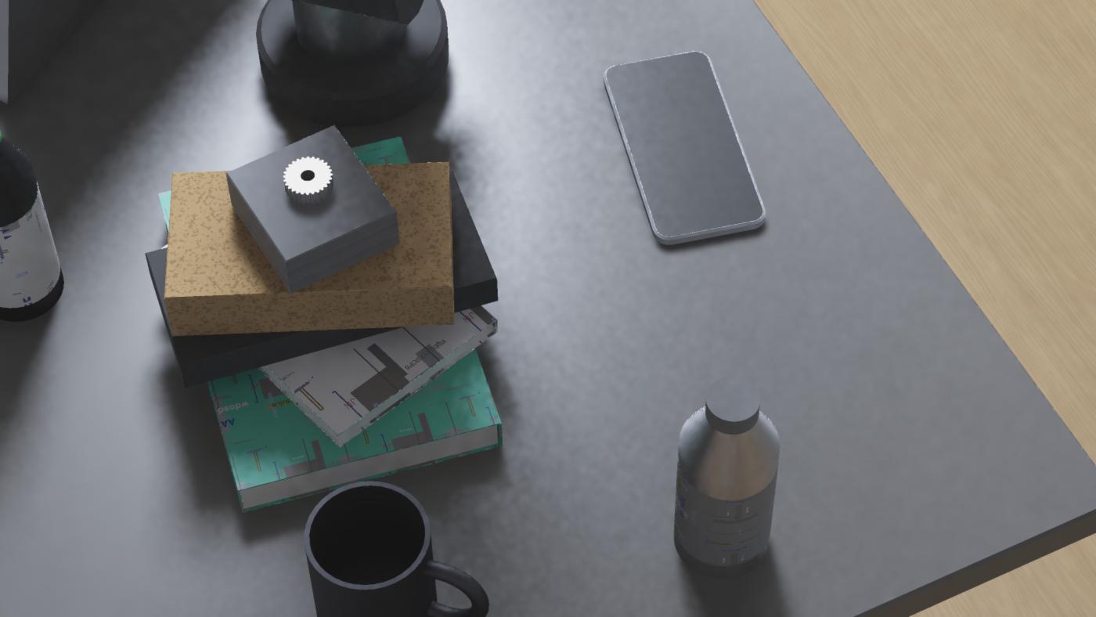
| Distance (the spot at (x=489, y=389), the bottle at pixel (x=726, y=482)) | 20 cm |
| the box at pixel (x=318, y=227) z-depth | 145 cm |
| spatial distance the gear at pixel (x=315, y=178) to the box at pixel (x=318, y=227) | 3 cm |
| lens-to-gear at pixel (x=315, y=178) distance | 146 cm |
